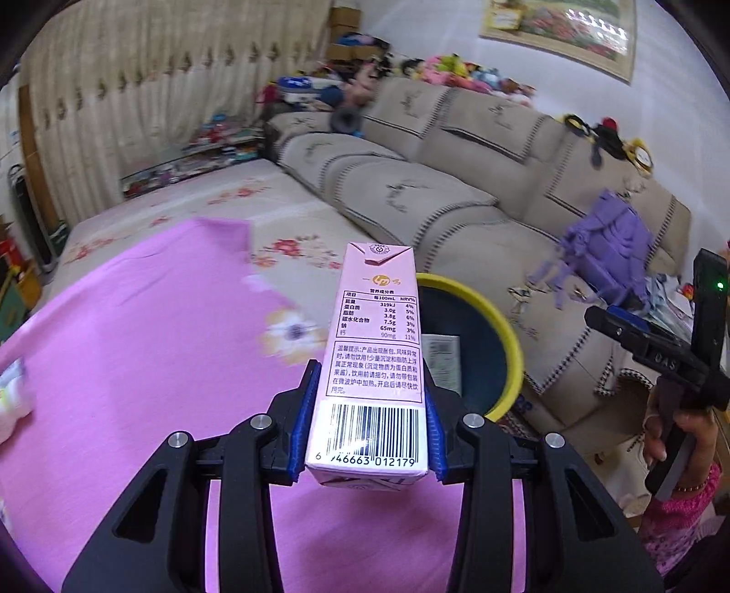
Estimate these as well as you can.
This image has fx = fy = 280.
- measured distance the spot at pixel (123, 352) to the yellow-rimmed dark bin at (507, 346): 432 mm
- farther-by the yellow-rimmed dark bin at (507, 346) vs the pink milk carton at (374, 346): 209 mm
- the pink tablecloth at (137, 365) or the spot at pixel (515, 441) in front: The spot at pixel (515, 441)
